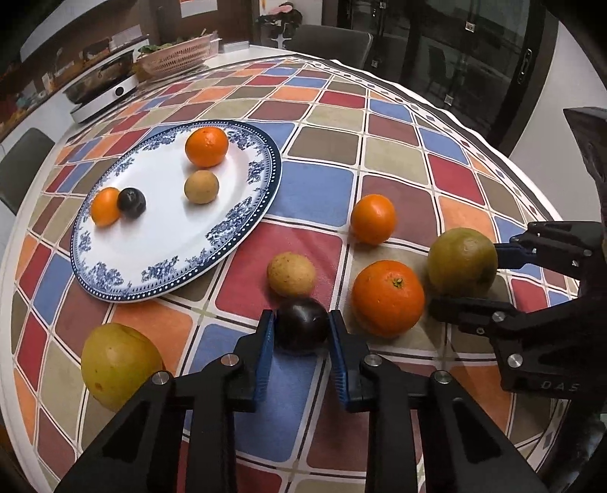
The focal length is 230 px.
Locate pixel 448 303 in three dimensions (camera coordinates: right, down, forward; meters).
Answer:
(0.081, 0.025, 0.108)

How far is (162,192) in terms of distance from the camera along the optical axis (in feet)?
0.571

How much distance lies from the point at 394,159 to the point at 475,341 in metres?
0.181

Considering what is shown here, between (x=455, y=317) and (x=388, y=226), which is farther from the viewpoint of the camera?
(x=388, y=226)

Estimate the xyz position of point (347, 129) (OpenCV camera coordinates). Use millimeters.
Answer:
(53, -147, 235)

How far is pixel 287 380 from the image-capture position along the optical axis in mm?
109

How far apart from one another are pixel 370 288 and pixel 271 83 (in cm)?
40.0

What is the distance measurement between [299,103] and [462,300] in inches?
12.03

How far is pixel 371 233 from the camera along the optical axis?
0.450 feet

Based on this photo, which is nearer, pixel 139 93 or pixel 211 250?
pixel 211 250

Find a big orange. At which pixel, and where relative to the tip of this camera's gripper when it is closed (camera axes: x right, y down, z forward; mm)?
(387, 298), offset (40, -16, -28)

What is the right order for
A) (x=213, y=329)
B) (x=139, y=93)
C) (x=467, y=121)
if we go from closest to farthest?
(x=213, y=329)
(x=139, y=93)
(x=467, y=121)

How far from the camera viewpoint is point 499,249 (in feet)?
0.376

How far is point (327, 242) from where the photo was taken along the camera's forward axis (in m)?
0.153

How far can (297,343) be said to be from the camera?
0.104 meters

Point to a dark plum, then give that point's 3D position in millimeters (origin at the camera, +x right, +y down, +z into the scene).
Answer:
[302, 326], at (0, 31, 103)

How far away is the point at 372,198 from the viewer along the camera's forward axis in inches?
5.50

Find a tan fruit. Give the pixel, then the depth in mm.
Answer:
(291, 274), 118 mm

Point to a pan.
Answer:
(98,78)

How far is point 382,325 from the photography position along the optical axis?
0.104 meters

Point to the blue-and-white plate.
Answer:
(163, 235)

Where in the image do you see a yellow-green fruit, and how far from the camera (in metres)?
[120, 364], 0.072 metres

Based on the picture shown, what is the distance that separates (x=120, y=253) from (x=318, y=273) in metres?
0.151
